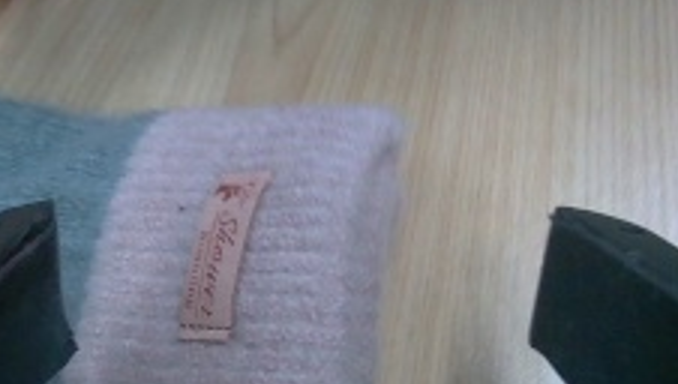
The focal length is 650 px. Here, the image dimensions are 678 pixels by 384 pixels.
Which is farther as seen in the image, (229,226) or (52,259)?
(229,226)

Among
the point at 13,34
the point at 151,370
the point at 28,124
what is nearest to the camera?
the point at 151,370

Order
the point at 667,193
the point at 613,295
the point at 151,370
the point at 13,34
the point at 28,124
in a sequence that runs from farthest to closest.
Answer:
the point at 13,34 → the point at 28,124 → the point at 667,193 → the point at 151,370 → the point at 613,295

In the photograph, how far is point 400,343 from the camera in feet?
0.428

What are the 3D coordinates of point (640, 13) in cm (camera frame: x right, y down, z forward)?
(7.2, -4.3, 17.4)

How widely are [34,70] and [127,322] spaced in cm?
11.0

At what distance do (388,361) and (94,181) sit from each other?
82 millimetres

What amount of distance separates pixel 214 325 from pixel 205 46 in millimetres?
99

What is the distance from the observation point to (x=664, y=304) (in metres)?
0.075

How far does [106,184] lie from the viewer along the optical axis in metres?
0.150

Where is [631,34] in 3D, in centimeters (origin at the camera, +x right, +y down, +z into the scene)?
(6.9, -3.8, 17.0)

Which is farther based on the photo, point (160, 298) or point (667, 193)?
point (667, 193)

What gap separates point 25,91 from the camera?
18.8 centimetres

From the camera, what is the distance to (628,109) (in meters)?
0.157

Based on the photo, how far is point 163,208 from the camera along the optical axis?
0.444 feet

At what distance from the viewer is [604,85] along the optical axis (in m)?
0.162

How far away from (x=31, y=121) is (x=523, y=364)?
0.141 metres

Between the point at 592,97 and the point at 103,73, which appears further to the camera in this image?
the point at 103,73

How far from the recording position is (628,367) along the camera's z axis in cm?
8.1

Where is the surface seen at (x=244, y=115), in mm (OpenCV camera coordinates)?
(-22, -18, 151)

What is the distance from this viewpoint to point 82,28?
20.1cm

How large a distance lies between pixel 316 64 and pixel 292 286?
77 millimetres

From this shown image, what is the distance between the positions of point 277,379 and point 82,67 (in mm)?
126
